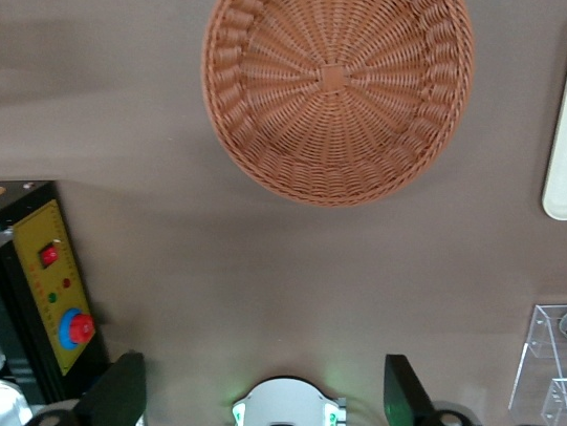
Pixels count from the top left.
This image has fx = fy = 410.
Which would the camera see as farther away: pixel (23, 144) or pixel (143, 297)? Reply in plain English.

Farther: pixel (143, 297)

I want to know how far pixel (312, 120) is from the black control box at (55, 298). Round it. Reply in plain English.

42 centimeters or so.

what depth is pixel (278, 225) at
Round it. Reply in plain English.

58 centimeters.

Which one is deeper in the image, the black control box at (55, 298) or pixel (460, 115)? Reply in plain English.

The farther one is the black control box at (55, 298).

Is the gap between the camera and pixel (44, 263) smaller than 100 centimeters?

Yes.

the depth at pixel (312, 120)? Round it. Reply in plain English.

Close to 51 centimeters.

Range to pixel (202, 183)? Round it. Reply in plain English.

It's about 56 centimeters away.

